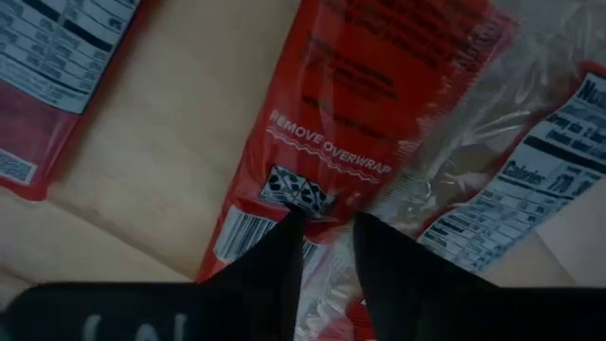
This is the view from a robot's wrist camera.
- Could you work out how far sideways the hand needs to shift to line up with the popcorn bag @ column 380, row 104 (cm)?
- 1.1 cm to the right.
